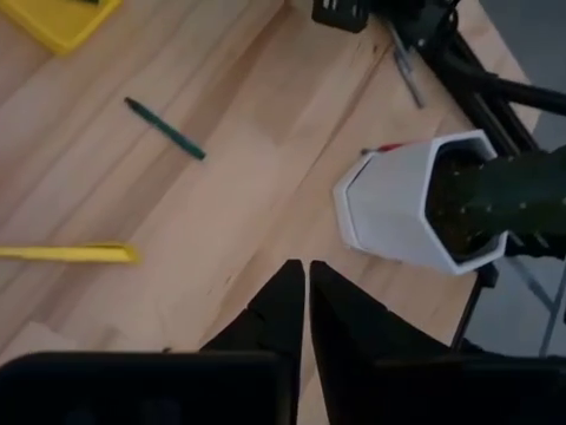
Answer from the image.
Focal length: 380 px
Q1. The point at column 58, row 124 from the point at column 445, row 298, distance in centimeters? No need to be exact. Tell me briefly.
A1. approx 53 cm

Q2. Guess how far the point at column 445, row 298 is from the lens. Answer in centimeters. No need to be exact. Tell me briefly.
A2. I'd say 56 cm.

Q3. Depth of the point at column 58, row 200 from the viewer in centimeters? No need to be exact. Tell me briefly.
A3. Around 31 cm.

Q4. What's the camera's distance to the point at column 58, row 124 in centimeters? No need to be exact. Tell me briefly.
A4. It's 32 cm away.

